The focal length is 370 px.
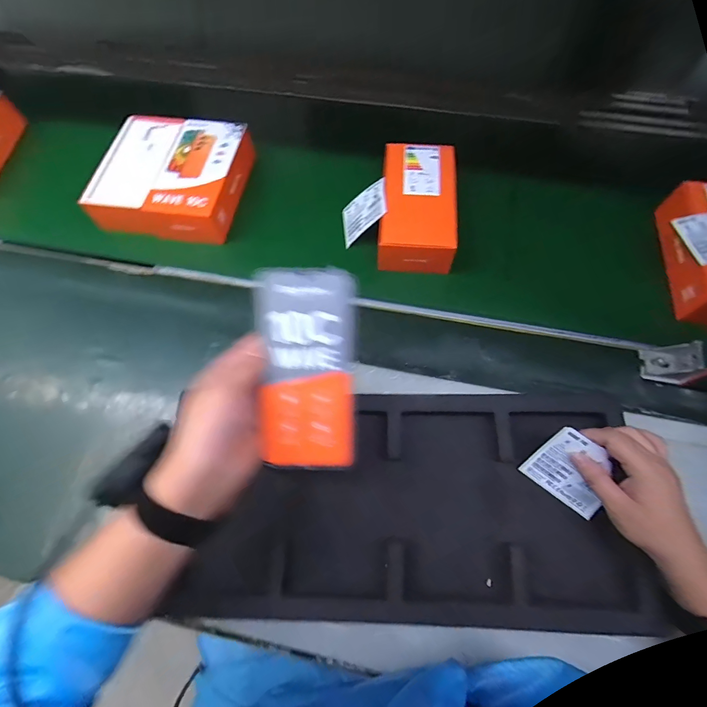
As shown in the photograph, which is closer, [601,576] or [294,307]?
[294,307]

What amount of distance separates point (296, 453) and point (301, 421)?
0.093ft

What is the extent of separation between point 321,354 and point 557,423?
26.6cm

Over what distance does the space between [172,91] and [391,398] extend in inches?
67.60

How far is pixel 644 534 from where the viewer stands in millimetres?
333

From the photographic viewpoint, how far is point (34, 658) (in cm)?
22.7

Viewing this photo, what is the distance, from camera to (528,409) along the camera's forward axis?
394 millimetres

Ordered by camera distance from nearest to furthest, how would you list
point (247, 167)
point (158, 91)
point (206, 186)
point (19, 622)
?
point (19, 622) < point (206, 186) < point (247, 167) < point (158, 91)

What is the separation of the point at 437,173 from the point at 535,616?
21.21 inches

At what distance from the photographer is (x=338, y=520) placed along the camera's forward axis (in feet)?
1.310

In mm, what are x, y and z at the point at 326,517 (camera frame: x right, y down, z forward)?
(-29, 176, 399)

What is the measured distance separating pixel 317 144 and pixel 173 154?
1.213 meters

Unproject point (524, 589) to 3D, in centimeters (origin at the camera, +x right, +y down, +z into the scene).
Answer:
(16.0, 22.1, 34.8)

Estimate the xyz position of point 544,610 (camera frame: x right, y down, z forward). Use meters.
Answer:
(0.173, 0.234, 0.337)

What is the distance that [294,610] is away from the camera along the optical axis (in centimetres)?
35.6

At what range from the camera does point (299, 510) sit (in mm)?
398

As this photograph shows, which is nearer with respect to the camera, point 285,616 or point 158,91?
point 285,616

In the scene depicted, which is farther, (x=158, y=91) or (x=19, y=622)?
(x=158, y=91)

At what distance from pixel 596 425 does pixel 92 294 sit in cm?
65.2

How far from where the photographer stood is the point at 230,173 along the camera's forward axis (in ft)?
1.811

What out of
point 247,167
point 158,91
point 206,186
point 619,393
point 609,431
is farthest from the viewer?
point 158,91

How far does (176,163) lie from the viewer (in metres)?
0.550

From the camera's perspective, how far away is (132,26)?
51.92 inches
